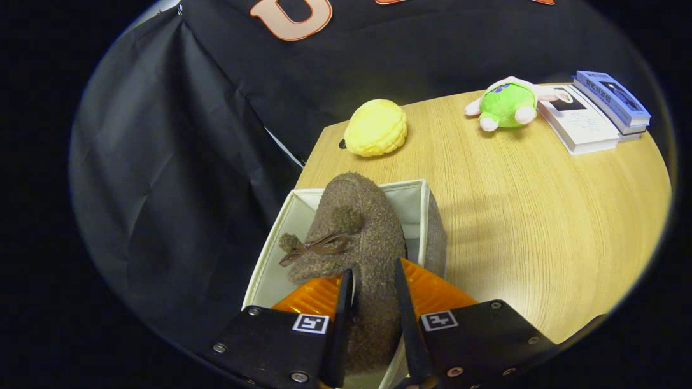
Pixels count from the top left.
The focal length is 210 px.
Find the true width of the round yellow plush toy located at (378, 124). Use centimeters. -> Looks like 14.3 centimeters.
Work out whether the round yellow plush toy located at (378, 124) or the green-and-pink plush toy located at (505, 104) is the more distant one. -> The round yellow plush toy.
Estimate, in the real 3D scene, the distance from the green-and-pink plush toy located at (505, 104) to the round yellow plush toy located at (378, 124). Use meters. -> It comes to 0.284 meters.
